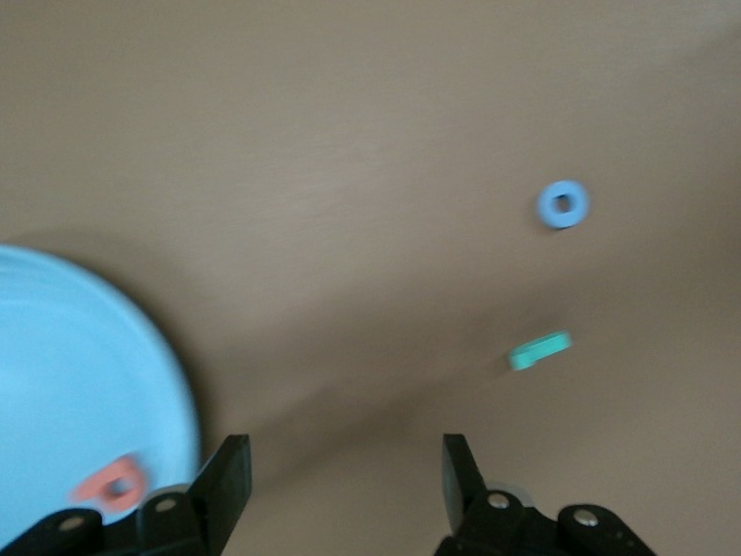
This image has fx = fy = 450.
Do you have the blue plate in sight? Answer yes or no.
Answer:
Yes
